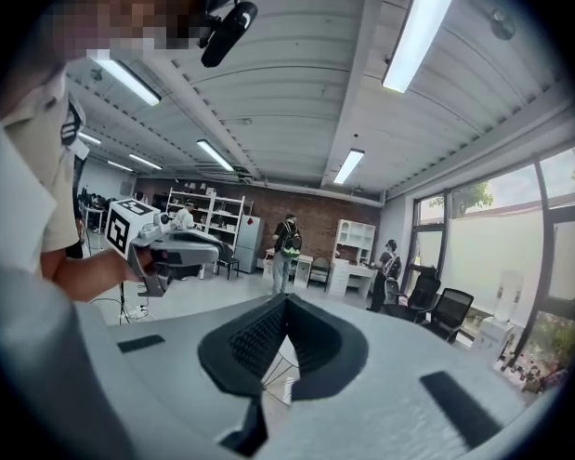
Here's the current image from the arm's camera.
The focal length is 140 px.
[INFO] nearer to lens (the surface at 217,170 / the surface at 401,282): the surface at 401,282
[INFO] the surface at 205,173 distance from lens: 3.94m
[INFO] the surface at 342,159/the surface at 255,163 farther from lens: the surface at 255,163
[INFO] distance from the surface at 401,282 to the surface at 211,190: 5.71m
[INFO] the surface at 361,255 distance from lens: 3.77m
